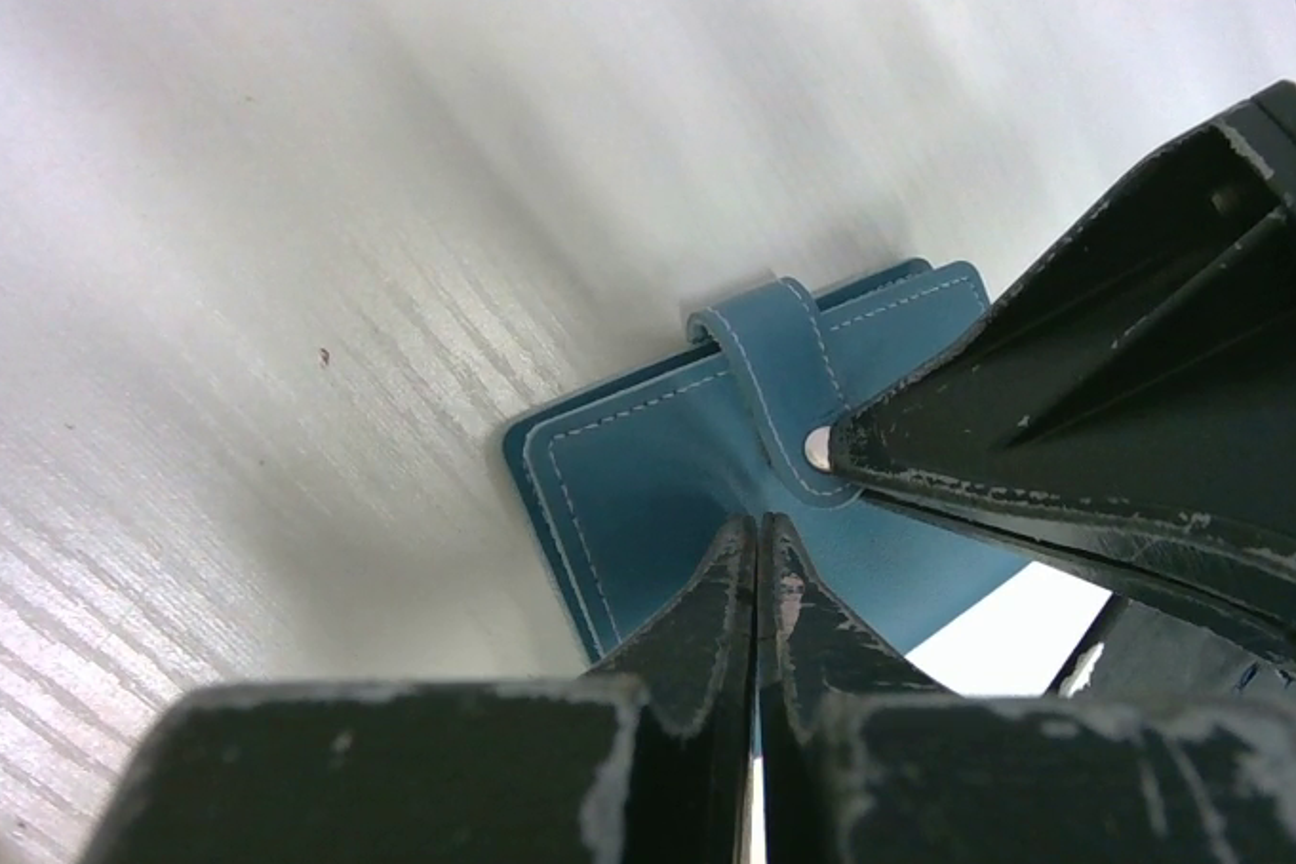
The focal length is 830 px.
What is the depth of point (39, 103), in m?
0.11
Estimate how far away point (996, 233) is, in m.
0.21
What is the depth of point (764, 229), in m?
0.17
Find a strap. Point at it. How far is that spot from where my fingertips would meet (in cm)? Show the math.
Where the fingertips would meet: pixel (757, 534), depth: about 14.9 cm
Strap: pixel (764, 332), depth: about 14.9 cm
Ahead = object depth - fingertip depth = 14.9 - 14.9 = 0.0 cm
Right of the fingertips: about 0.1 cm
Down from the fingertips: about -3.6 cm
Straight-line distance = sqrt(ahead^2 + right^2 + down^2) = sqrt(0.0^2 + 0.1^2 + (-3.6)^2) = 3.6 cm
